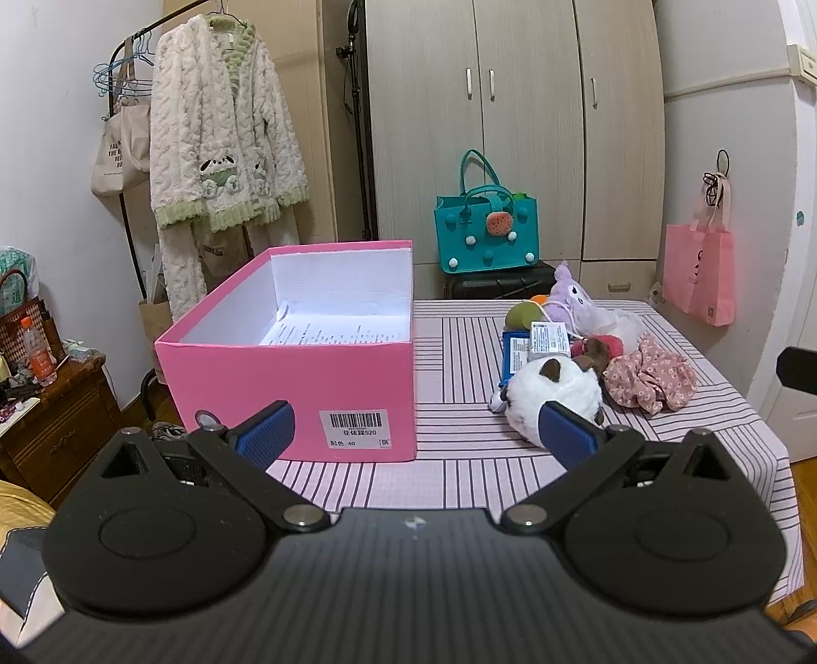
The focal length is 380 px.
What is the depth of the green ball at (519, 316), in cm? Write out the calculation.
True span ~ 4.5 cm
Opposite edges: (506, 316), (543, 316)
Span in pixels = 543 - 506 = 37 px
Depth = focal length * true span / span in pixels = 380 * 4.5 / 37 = 46.2 cm
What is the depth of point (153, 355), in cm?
118.6
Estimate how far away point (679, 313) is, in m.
1.033
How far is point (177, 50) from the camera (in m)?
0.621
